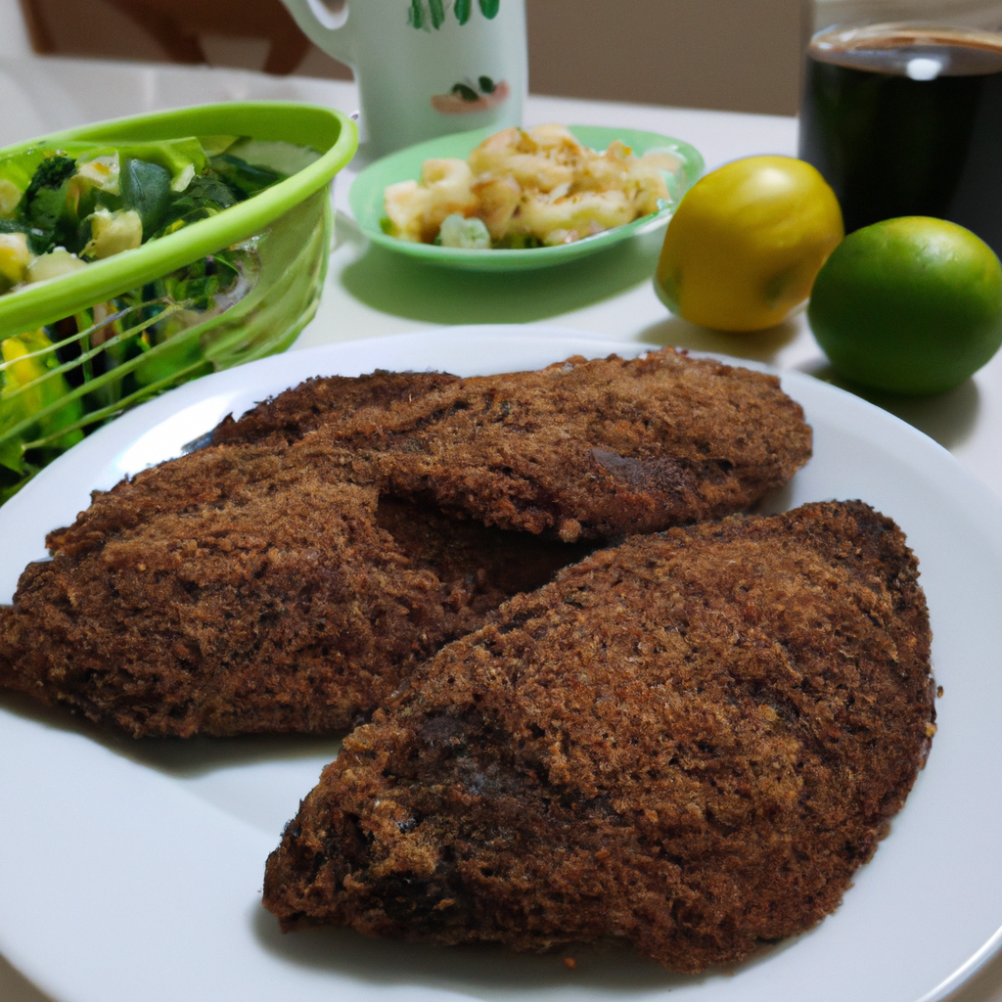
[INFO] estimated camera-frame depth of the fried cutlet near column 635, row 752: 10.9 inches.
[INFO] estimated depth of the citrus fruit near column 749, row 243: 16.1 inches.
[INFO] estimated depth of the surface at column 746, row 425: 13.5 inches.
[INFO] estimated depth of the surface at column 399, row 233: 18.7 inches.
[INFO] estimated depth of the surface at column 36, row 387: 13.8 inches.
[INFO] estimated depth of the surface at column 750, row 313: 16.6 inches.
